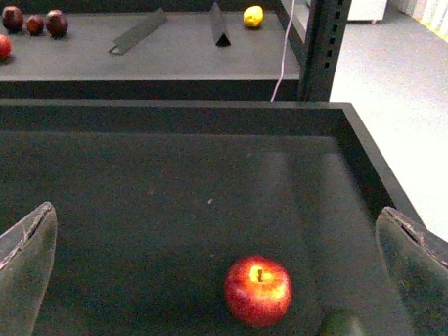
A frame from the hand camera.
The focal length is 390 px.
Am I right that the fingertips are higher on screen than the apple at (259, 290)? Yes.
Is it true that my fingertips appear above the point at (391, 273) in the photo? Yes.
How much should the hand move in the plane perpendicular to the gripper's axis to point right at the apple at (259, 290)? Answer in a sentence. Move the gripper 82 millimetres to the right and 328 millimetres down.
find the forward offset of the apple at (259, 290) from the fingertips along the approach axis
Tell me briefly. About 233 millimetres.
